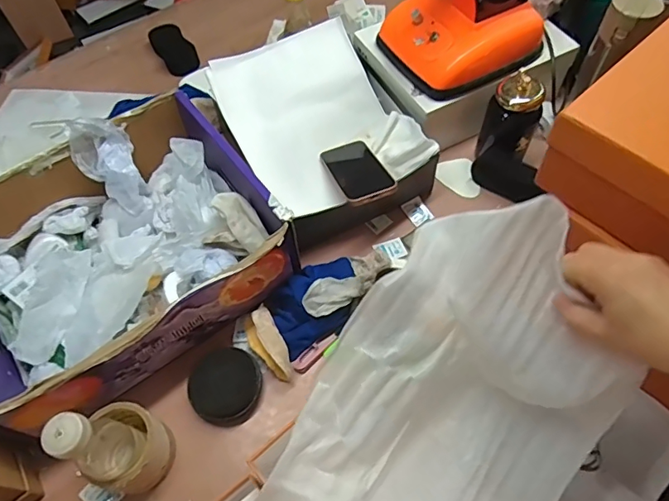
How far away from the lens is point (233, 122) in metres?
0.808

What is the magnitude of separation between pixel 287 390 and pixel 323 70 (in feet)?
1.674

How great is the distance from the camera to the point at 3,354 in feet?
2.109

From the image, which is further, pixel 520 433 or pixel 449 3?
pixel 449 3

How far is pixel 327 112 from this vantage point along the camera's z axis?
0.823m

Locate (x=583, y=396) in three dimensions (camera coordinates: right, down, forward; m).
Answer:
(0.207, 0.122, 0.420)

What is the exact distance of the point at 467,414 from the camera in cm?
45.4

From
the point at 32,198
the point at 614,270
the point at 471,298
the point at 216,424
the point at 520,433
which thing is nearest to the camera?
the point at 614,270

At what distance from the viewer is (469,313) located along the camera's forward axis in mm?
414

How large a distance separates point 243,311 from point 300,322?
82 millimetres

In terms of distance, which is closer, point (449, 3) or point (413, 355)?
point (413, 355)

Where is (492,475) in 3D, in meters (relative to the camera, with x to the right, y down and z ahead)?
(0.139, 0.198, 0.444)

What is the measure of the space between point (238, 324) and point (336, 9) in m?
0.593

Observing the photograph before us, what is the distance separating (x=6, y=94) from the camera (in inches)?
39.51

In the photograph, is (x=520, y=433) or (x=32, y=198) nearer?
(x=520, y=433)

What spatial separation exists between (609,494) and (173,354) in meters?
0.518

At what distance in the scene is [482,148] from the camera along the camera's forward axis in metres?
0.834

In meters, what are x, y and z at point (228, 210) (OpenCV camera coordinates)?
(-0.140, -0.053, 0.671)

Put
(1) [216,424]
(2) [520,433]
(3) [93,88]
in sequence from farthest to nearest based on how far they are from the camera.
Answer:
1. (3) [93,88]
2. (1) [216,424]
3. (2) [520,433]

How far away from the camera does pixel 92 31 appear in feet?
6.864

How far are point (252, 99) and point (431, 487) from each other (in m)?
0.632

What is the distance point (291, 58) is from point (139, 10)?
1.677m

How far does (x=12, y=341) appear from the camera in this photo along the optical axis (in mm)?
656
